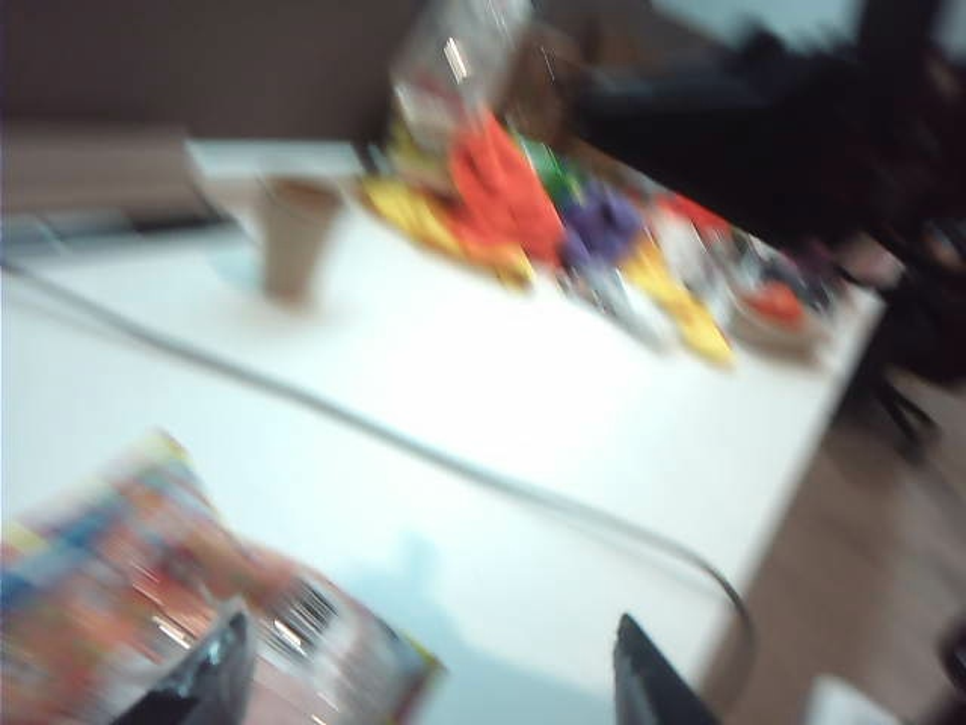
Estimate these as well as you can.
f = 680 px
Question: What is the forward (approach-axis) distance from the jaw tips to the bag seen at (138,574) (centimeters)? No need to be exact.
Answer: Roughly 12 centimeters ahead of the tips.

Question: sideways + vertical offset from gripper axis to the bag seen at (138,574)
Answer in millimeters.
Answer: It's 124 millimeters left and 111 millimeters down in the gripper's frame.

